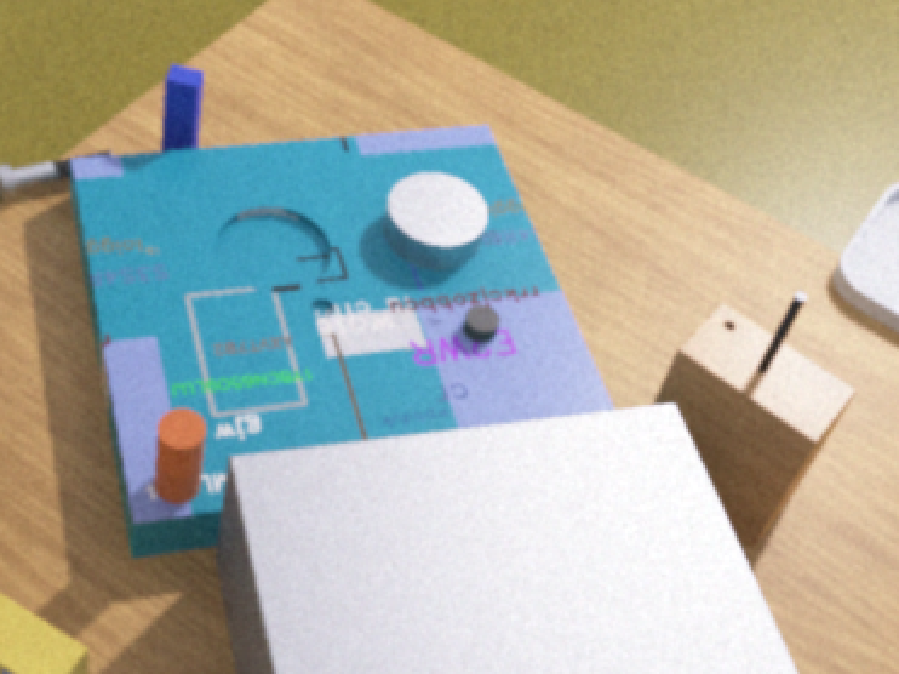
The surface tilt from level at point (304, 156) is 0 degrees.
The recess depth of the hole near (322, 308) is 0.3 cm.
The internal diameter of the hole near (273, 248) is 5.1 cm.
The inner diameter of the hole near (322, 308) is 1.0 cm.
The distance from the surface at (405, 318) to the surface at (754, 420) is 15.0 cm.
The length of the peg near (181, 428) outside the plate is 3.6 cm.
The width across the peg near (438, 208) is 4.5 cm.
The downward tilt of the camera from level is 49 degrees.
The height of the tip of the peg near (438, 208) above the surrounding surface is 1.6 cm.
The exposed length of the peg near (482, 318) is 0.8 cm.
